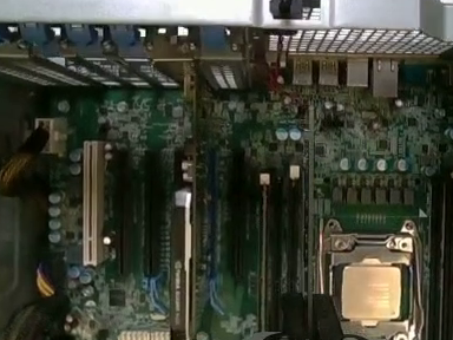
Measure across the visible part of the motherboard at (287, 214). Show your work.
Real size ~ 27.6 cm
Edge pixels: (47, 241), (432, 199)
Apparent size = sqrt((432 - 47)**2 + (241 - 199)**2) = 387 px
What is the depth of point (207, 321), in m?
0.337
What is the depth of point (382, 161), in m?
0.329
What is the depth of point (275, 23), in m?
0.184
